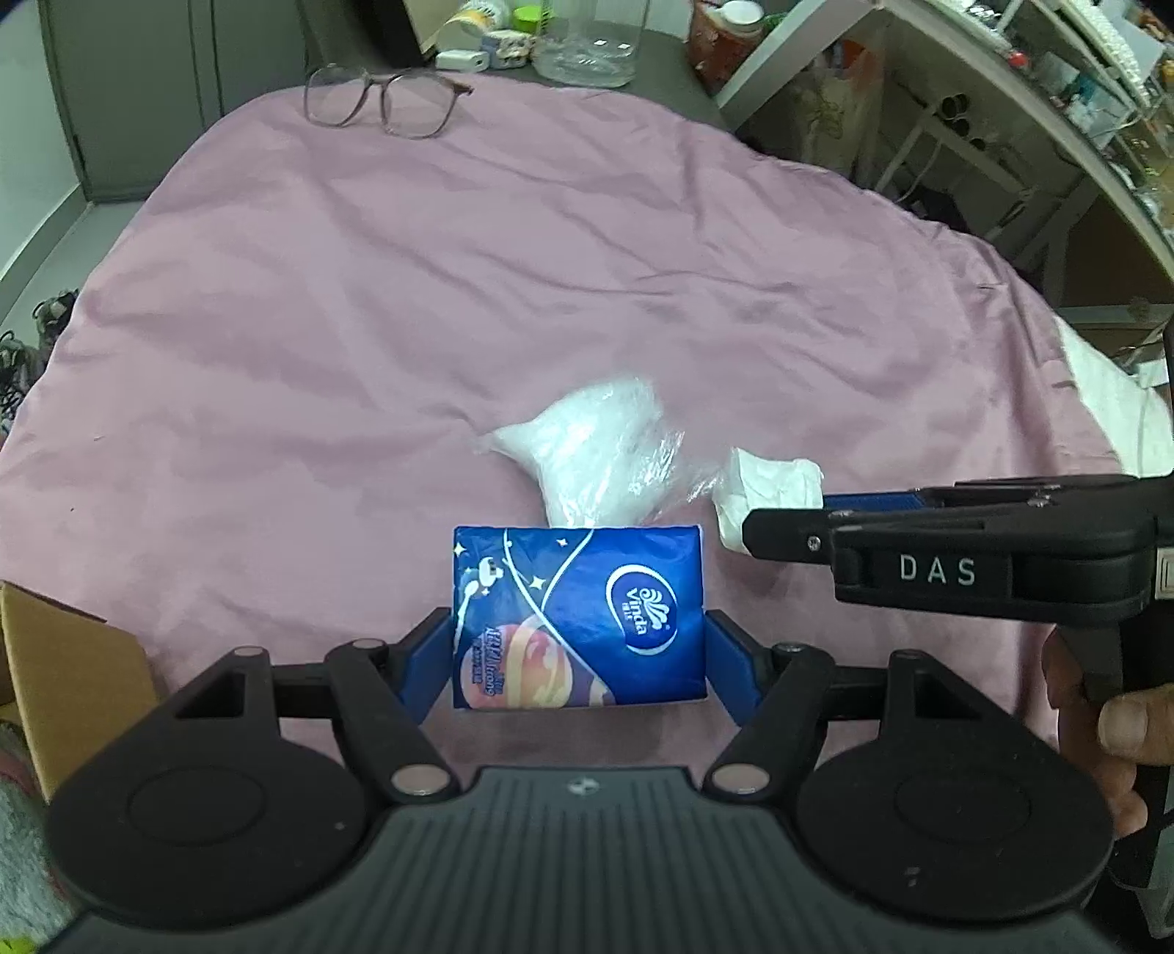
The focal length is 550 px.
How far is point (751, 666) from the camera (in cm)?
10.4
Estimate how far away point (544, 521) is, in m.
0.221
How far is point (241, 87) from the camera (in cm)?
69.3
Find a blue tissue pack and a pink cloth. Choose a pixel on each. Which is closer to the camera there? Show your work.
Blue tissue pack: at (580, 618), depth ≈ 13.7 cm
Pink cloth: at (441, 294), depth ≈ 26.2 cm
Depths: 13.7 < 26.2
Closer: blue tissue pack
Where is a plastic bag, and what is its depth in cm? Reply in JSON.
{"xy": [599, 459], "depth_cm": 20.6}
